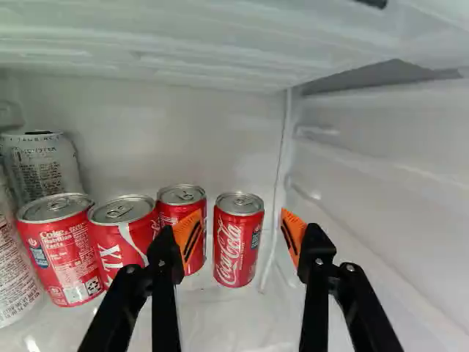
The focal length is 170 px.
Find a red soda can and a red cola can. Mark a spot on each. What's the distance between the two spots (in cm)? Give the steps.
Red soda can: at (53, 221), depth ~ 13.9 cm
Red cola can: at (238, 212), depth ~ 17.9 cm
Offset in the image plane ~ 15.2 cm
Depth offset = 17.9 - 13.9 = 4.0 cm
Straight-line distance = sqrt(offset in the image plane**2 + depth offset**2) = sqrt(15.2**2 + 4.0**2) = 15.7 cm
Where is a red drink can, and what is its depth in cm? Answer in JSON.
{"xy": [179, 201], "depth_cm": 19.0}
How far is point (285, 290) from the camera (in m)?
0.324
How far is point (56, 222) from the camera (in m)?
0.140
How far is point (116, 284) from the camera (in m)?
0.104
